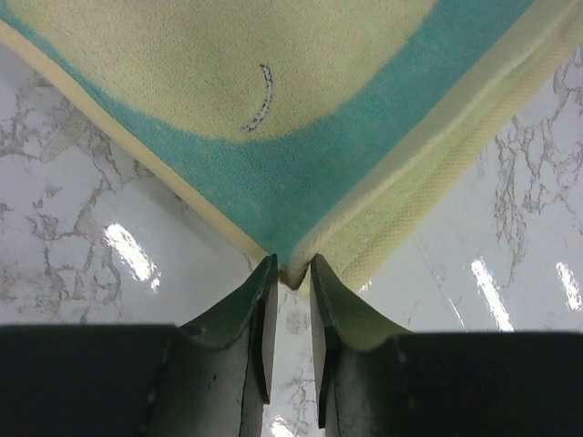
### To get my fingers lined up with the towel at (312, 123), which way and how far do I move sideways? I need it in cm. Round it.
1 cm right

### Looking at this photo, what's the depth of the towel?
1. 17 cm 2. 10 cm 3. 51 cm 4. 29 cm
1

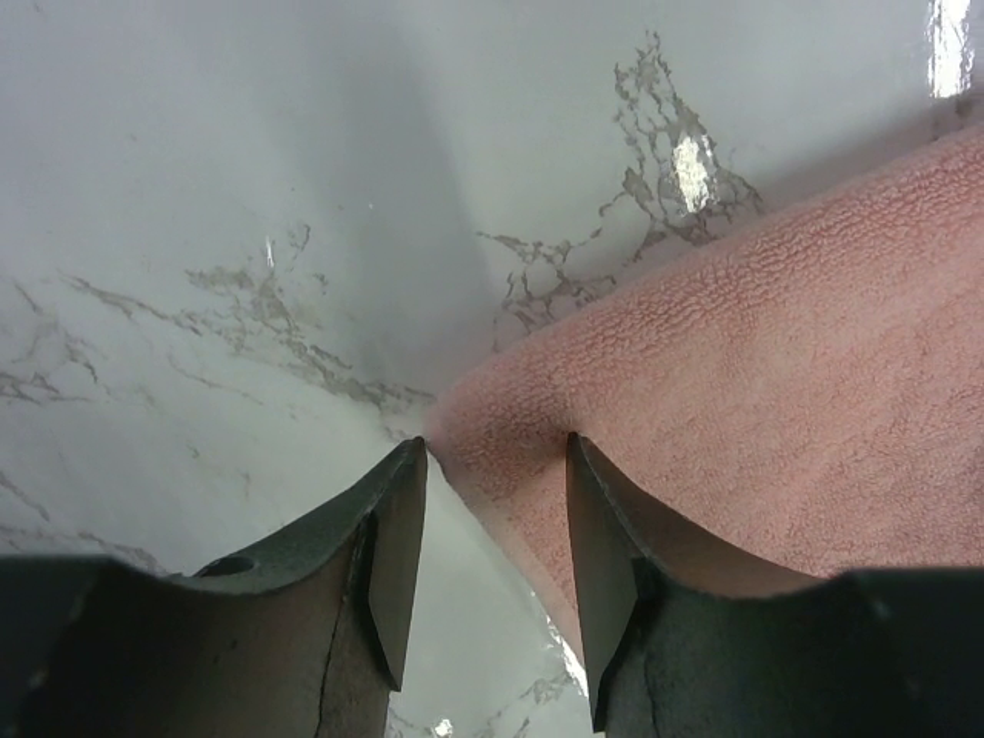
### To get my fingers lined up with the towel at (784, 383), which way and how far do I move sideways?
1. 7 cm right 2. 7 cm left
1

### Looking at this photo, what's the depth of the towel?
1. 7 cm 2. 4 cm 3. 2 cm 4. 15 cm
4

